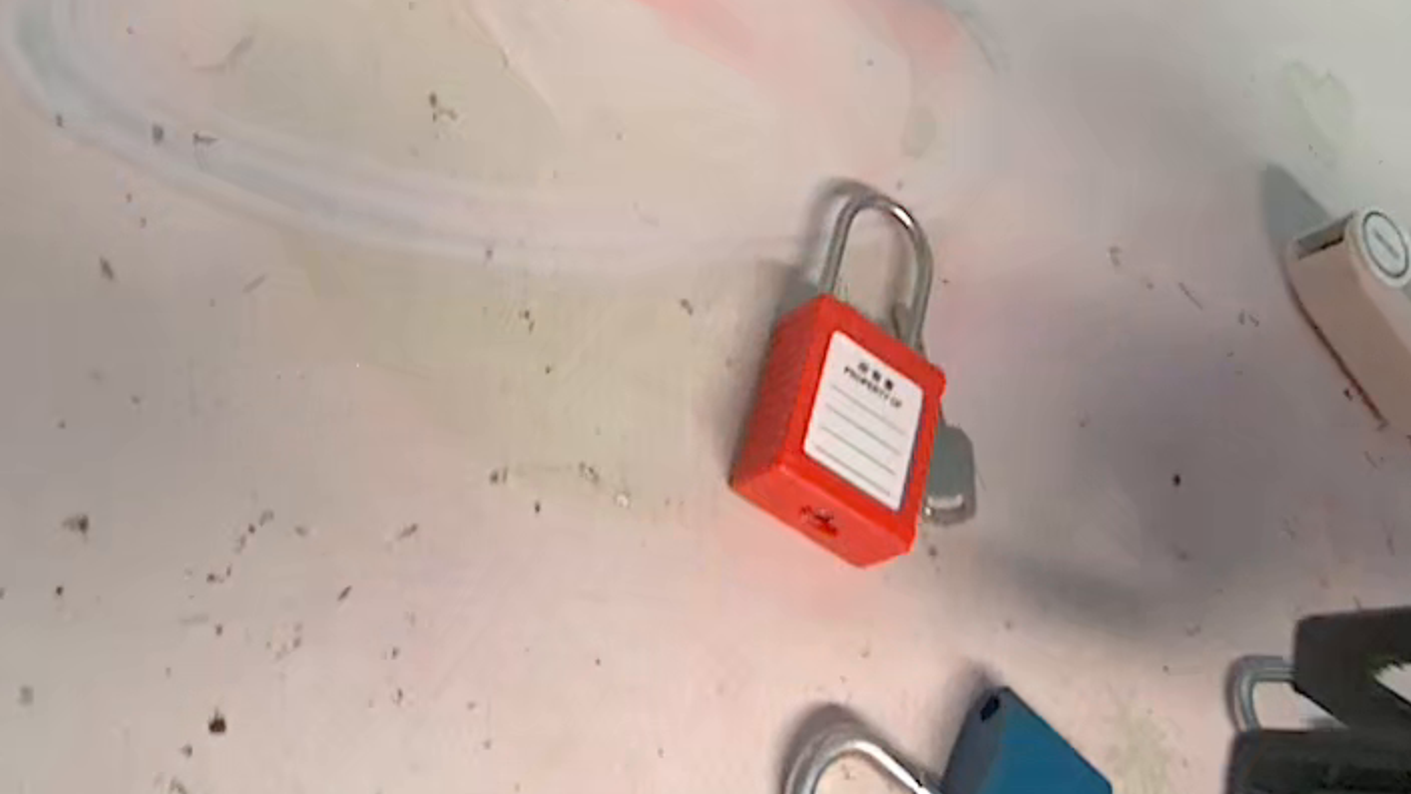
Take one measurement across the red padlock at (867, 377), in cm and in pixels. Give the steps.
Real size: about 4.4 cm
Opposite edges: (767, 349), (941, 399)
Size in the image = sqrt((941 - 767)^2 + (399 - 349)^2) = 181 px
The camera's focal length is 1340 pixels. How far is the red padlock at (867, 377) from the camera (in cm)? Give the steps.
Depth = focal length * real size / size in the image = 1340 * 4.4 / 181 = 32.6 cm
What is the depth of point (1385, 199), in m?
0.49
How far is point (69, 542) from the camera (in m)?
0.24
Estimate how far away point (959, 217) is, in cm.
37.8
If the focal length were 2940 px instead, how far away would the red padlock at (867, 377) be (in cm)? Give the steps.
Depth = focal length * real size / size in the image = 2940 * 4.4 / 181 = 71.5 cm
